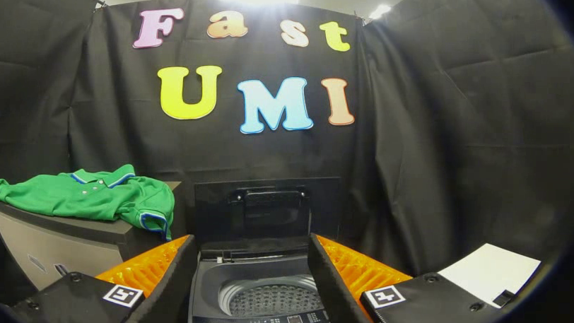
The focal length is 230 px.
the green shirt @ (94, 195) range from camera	27.5 cm
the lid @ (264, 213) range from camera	53.0 cm
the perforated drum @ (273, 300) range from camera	52.9 cm
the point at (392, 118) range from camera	113.9 cm
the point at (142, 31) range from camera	88.3 cm
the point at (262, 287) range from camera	54.5 cm
